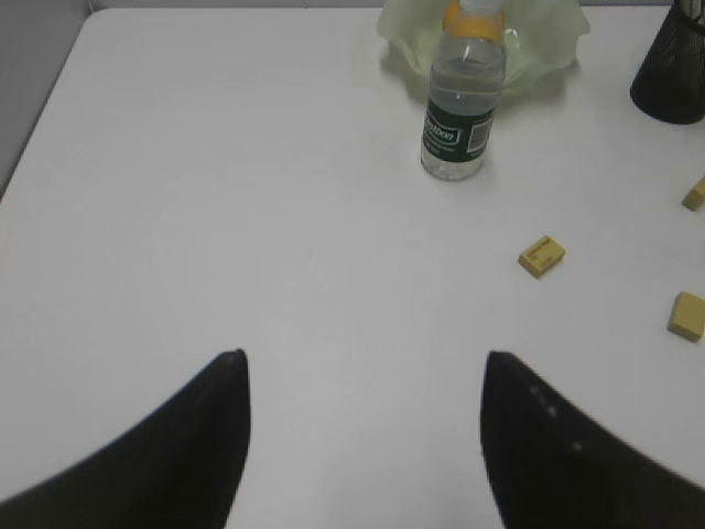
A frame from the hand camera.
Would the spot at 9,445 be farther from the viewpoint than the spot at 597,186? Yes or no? no
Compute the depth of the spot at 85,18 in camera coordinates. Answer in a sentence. It's roughly 639 mm from the lens.
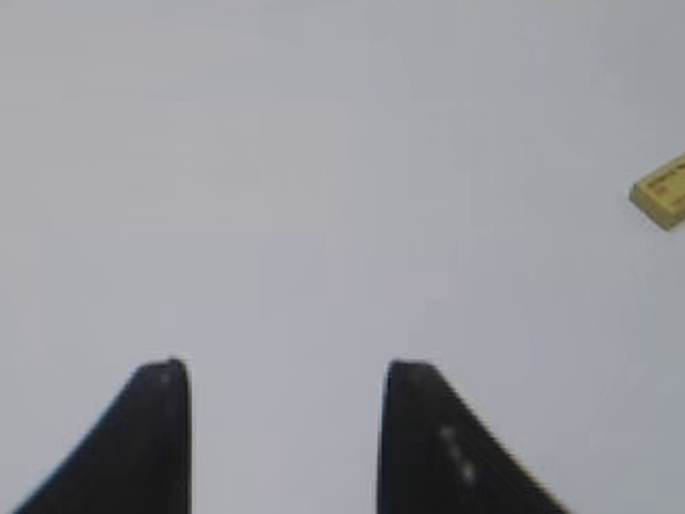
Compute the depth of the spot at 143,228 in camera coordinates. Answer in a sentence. It's roughly 432 mm from the lens.
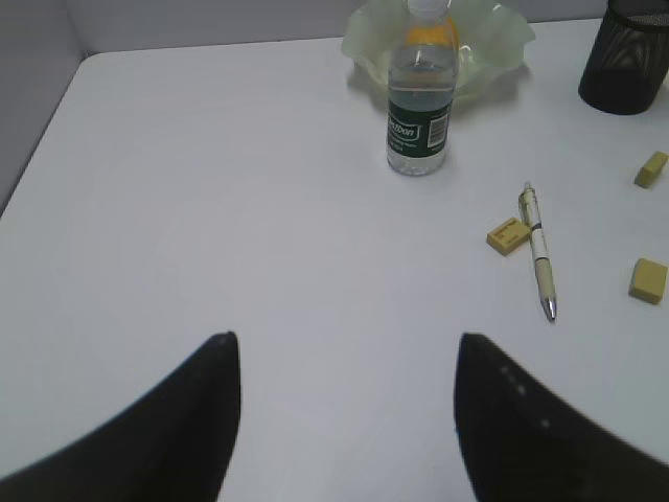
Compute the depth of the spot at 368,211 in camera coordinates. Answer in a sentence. It's roughly 477 mm from the lens.
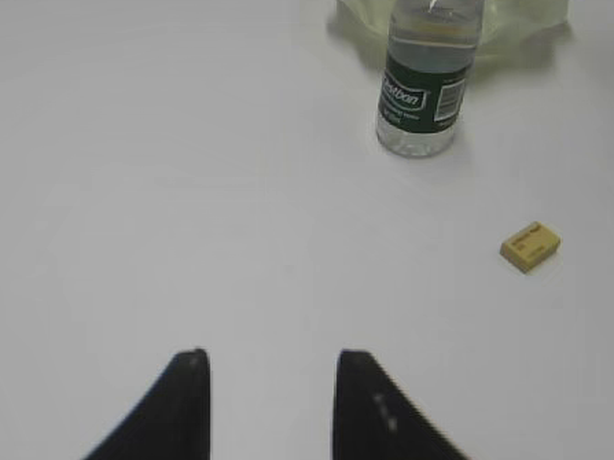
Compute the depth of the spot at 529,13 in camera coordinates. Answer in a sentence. It's roughly 614 mm from the lens.
